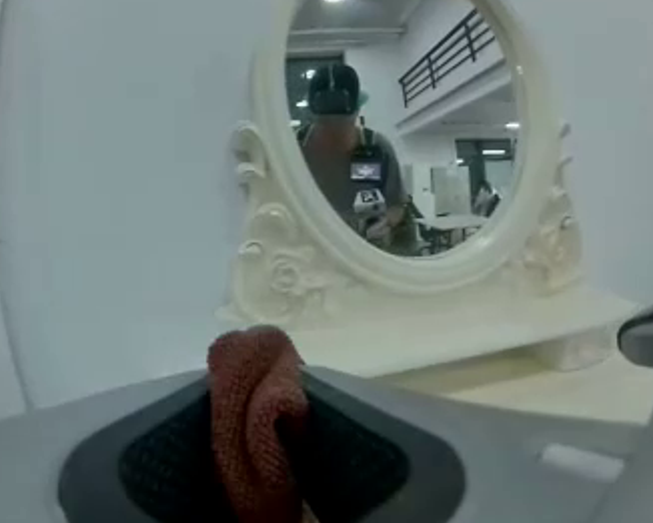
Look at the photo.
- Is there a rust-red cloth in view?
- Yes
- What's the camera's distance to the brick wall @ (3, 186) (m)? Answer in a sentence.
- I can't answer that: there isn't a brick wall in the photo.
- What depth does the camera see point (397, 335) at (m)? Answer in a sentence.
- The distance from the camera to point (397, 335) is 0.468 m.
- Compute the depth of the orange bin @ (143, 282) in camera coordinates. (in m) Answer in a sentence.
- I can't find the orange bin in this picture.
